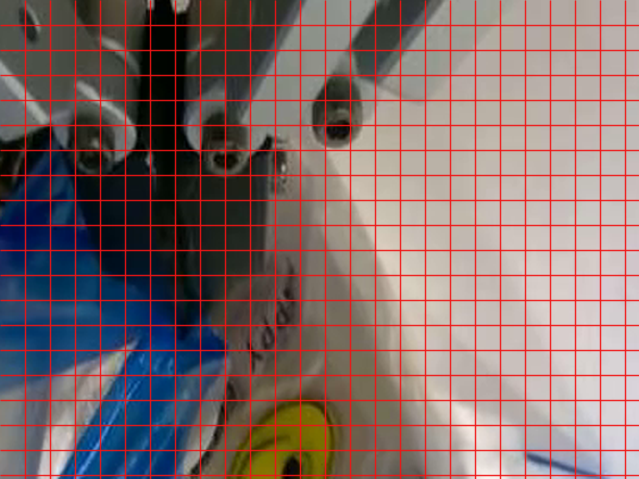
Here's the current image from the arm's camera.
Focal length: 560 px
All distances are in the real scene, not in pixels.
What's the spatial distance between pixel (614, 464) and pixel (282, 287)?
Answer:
About 205 millimeters.
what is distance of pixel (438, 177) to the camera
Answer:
About 369 millimeters.
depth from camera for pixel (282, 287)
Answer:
About 379 millimeters.
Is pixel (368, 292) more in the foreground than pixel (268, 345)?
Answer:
Yes.
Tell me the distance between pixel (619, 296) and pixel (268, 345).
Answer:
About 204 millimeters.
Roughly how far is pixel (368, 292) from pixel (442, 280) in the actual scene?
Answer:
About 92 millimeters.
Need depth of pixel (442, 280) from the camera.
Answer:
About 364 millimeters.
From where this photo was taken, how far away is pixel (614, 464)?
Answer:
About 320 millimeters.
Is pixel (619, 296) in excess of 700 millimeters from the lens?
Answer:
No.
